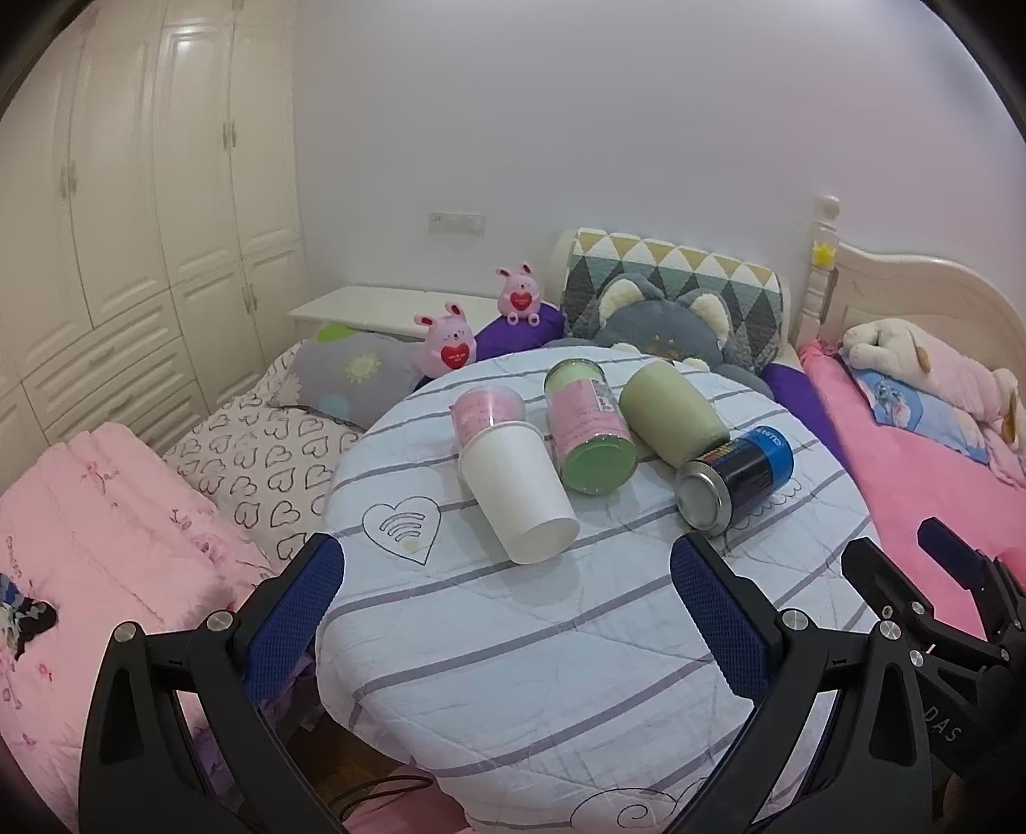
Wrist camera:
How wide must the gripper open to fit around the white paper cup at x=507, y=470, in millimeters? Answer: 57
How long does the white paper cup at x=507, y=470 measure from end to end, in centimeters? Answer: 10.1
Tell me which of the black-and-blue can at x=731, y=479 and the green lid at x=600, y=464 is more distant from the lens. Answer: green lid
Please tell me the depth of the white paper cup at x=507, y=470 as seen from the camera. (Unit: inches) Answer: 10.4
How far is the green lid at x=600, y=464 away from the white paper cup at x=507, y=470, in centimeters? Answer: 8.3
